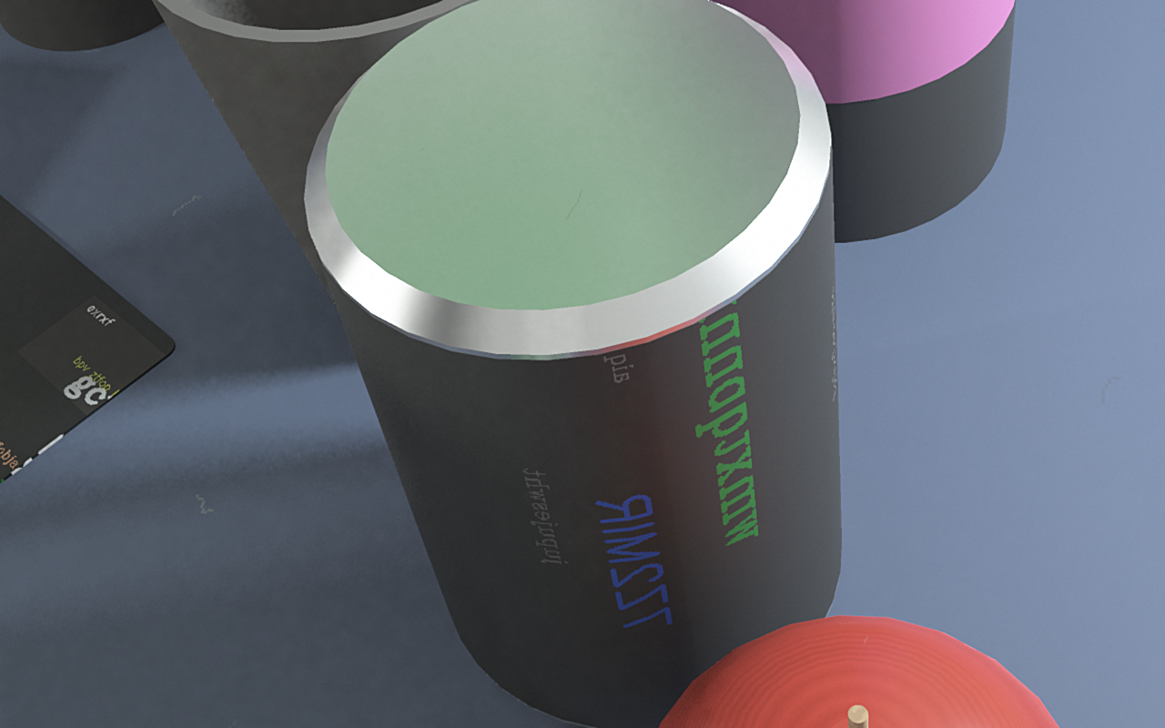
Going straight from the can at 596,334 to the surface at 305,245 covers 14.4 cm.
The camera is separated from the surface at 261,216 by 39.0 cm.
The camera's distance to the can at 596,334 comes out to 21.1 cm.
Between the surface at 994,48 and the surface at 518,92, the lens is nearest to the surface at 518,92.
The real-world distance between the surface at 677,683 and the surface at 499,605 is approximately 3.4 cm.
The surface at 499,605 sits 26.8 cm from the camera.
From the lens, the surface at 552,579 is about 25.4 cm away.
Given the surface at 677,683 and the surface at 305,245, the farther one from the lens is the surface at 305,245.
